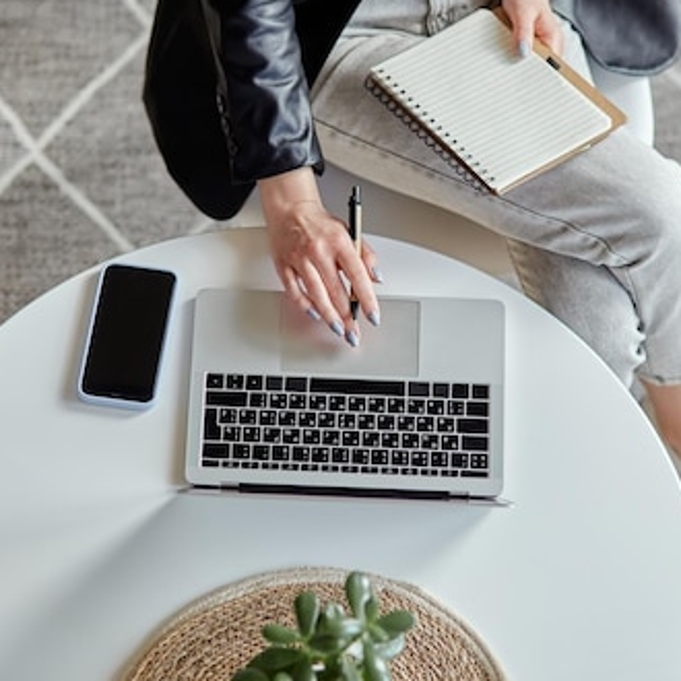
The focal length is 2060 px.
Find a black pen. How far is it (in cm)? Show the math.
Pixel: (355, 240)
Opposite edges: (355, 184), (355, 320)
Size in the image = 320 − 184 = 136 px
Actual size ≈ 13.2 cm
Depth = focal length × actual size / size in the image = 2060 × 13.2 / 136 = 199.9 cm
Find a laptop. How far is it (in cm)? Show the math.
Pixel: (345, 397)
Opposite edges: (188, 393), (498, 401)
Size in the image = √((498 − 188)² + (401 − 393)²) = 310 px
Actual size ≈ 29.3 cm
Depth = focal length × actual size / size in the image = 2060 × 29.3 / 310 = 194.7 cm
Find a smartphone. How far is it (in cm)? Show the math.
Pixel: (126, 337)
Opposite edges: (110, 405), (141, 269)
Size in the image = √((141 − 110)² + (405 − 269)²) = 139 px
Actual size ≈ 13.5 cm
Depth = focal length × actual size / size in the image = 2060 × 13.5 / 139 = 200.1 cm
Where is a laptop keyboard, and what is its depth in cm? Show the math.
Pixel: (345, 426)
Opposite edges: (205, 419), (488, 432)
Size in the image = √((488 − 205)² + (432 − 419)²) = 283 px
Actual size ≈ 26.7 cm
Depth = focal length × actual size / size in the image = 2060 × 26.7 / 283 = 194.4 cm
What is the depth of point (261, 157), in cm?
204.0
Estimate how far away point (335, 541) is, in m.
1.924
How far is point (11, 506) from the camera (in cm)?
193.2
